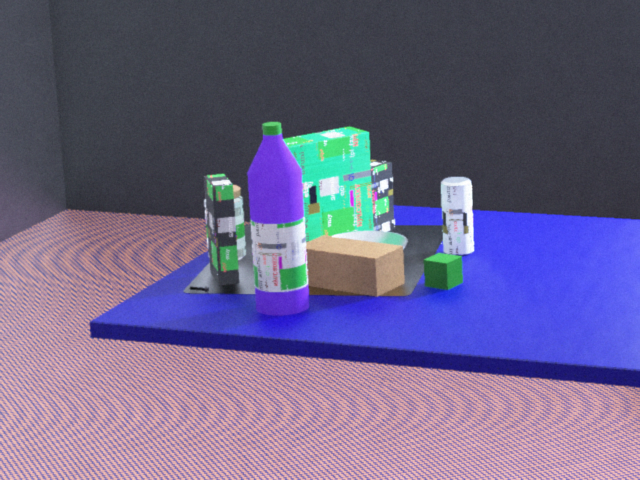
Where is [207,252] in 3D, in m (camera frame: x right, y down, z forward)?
(-0.204, 0.023, 3.992)

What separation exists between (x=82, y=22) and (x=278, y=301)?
14.409 feet

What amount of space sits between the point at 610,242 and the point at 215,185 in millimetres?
723

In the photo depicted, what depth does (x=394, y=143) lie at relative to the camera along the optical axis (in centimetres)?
744.6

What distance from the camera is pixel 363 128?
24.538 feet

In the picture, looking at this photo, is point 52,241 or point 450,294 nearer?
point 450,294

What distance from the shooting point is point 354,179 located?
3.93 meters

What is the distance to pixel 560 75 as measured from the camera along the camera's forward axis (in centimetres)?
713.3

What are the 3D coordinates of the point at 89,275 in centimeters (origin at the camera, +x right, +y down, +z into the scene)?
(-75.6, 11.6, 721.5)

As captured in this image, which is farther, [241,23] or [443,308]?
[241,23]

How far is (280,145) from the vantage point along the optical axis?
3555 mm

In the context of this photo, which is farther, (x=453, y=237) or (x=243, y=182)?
(x=243, y=182)

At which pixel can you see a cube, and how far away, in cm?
(443, 271), 368.4 cm

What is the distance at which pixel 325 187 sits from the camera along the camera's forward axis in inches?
153.61

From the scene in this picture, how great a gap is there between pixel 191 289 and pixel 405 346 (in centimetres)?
50.0

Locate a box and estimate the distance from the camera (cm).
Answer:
(354, 265), 368.0 cm

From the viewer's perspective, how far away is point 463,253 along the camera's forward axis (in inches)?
152.50

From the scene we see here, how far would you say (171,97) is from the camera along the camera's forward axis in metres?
7.76

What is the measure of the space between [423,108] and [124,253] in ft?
3.68
